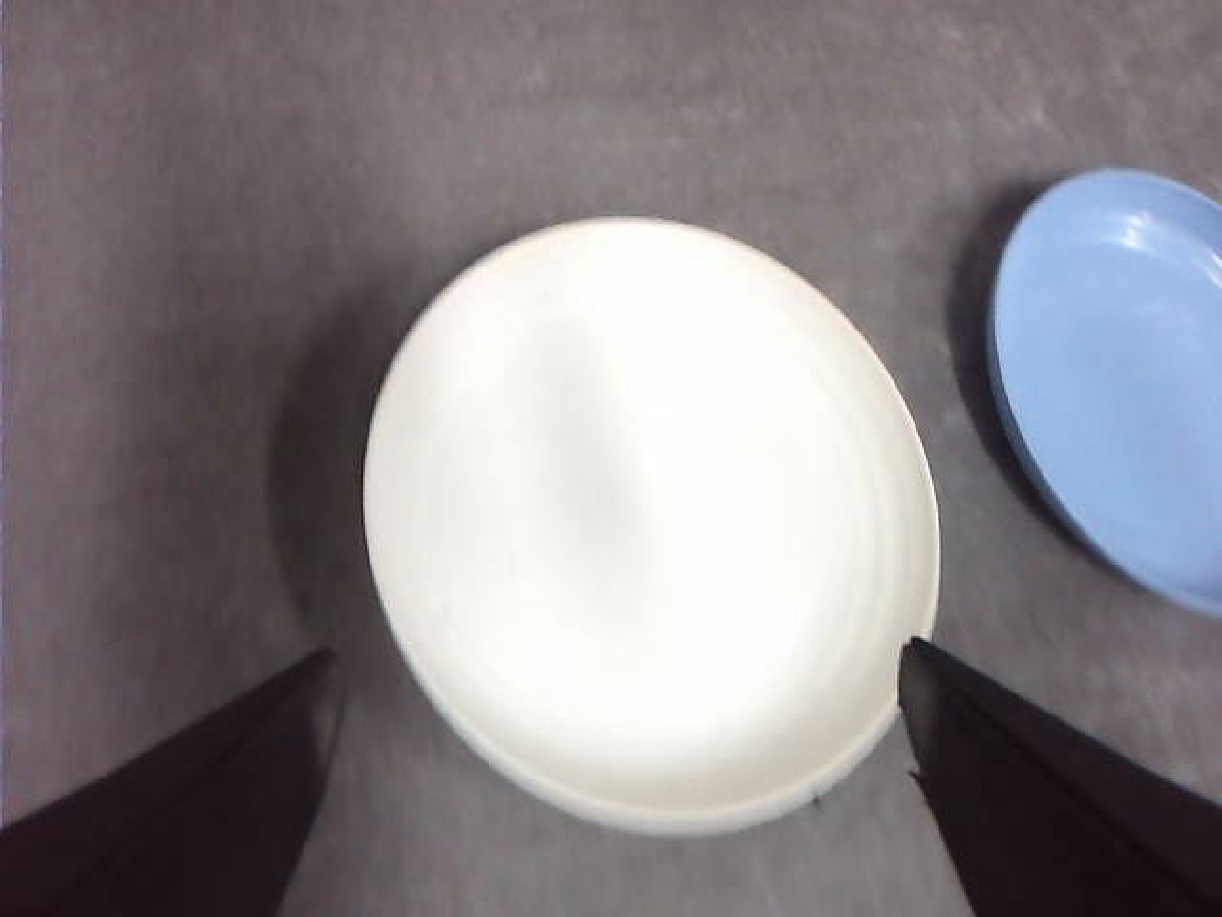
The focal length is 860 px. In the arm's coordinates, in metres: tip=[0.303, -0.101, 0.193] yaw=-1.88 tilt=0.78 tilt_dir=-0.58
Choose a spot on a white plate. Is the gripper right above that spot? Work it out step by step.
White plate: at (650, 518)
Where the gripper would land: (504, 746)
Gap right in the picture ~ 0.051 m
Gap up in the picture ~ 0.080 m
Picture right, in the arm's axes = (cos(yaw), sin(yaw)) = (cos(-1.88), sin(-1.88)) = (-0.304, -0.953)
Picture up, in the arm's axes = (-sin(yaw), cos(yaw)) = (0.953, -0.304)
Move = gap right * picture right + gap up * picture up = 0.051 * (-0.304, -0.953) + 0.080 * (0.953, -0.304) = (0.061, -0.073) m
Target = tip + move = (0.303, -0.101) + (0.061, -0.073) = (0.364, -0.174) m
Length of the move = sqrt(0.061**2 + (-0.073)**2) = 0.095 m
Lined up (within 0.02 m)? 0.095 >= 0.02, so no
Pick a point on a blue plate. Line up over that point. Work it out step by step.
Blue plate: at (1117, 381)
Where the gripper would land: (504, 746)
Gap right in the picture ~ 0.271 m
Gap up in the picture ~ 0.162 m
Picture right, in the arm's axes = (cos(yaw), sin(yaw)) = (cos(-1.88), sin(-1.88)) = (-0.304, -0.953)
Picture up, in the arm's axes = (-sin(yaw), cos(yaw)) = (0.953, -0.304)
Move = gap right * picture right + gap up * picture up = 0.271 * (-0.304, -0.953) + 0.162 * (0.953, -0.304) = (0.072, -0.308) m
Target = tip + move = (0.303, -0.101) + (0.072, -0.308) = (0.375, -0.409) m
Length of the move = sqrt(0.072**2 + (-0.308)**2) = 0.316 m
Lined up before moving (within 0.02 m)? 0.316 >= 0.02, so no
